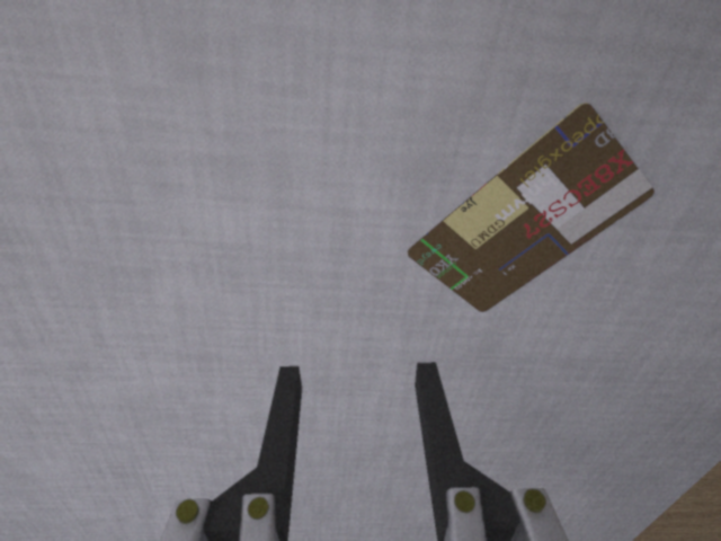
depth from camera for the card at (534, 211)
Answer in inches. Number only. 7.1
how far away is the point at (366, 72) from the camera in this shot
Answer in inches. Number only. 5.7
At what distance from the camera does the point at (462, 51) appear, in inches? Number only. 5.6
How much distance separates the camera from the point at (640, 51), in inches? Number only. 5.7
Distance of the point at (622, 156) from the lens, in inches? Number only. 6.5
